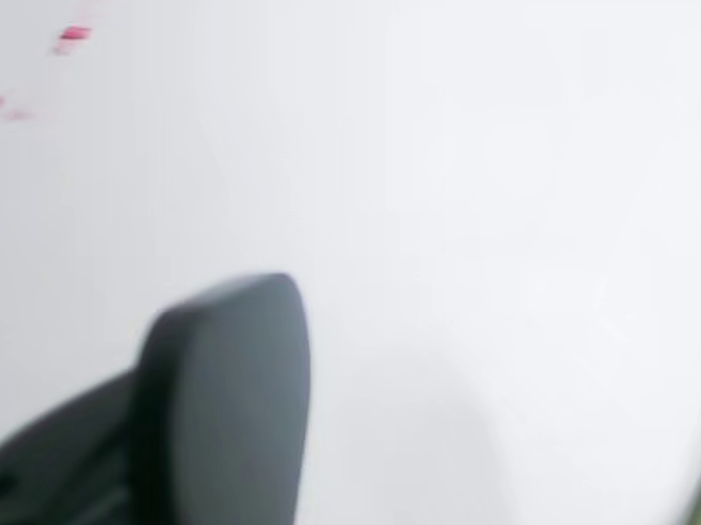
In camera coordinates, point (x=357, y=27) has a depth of 0.324 meters.
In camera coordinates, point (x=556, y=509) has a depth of 0.194 meters.
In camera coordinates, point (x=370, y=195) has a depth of 0.272 meters.
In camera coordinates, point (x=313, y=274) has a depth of 0.258 meters.
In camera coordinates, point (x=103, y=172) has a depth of 0.306 meters.
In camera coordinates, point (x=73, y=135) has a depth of 0.320 meters.
